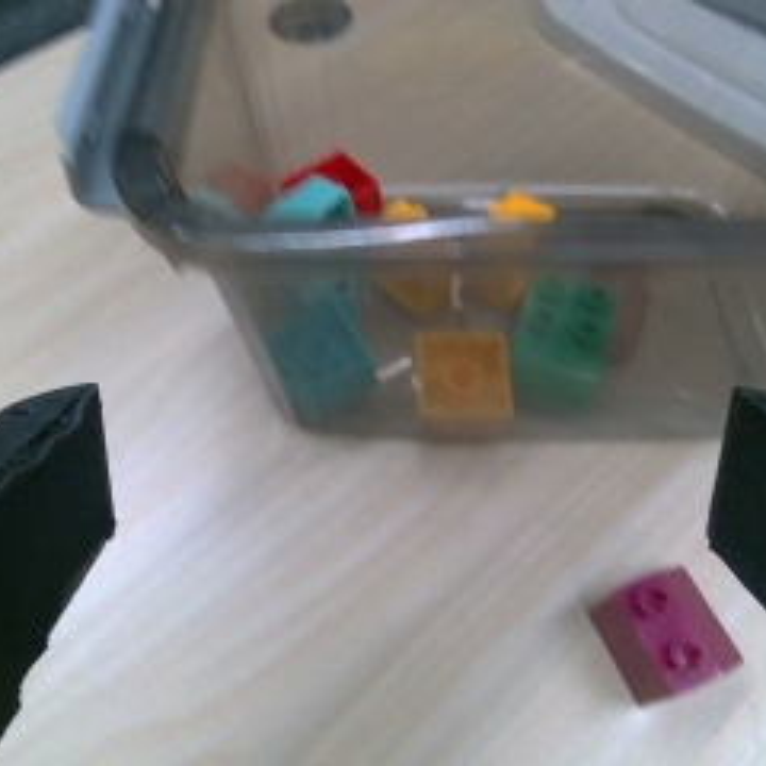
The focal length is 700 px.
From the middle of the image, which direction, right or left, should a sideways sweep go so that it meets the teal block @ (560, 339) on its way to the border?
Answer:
right
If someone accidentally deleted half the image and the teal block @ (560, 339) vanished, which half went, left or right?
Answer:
right
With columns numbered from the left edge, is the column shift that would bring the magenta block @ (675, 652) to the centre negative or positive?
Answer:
negative
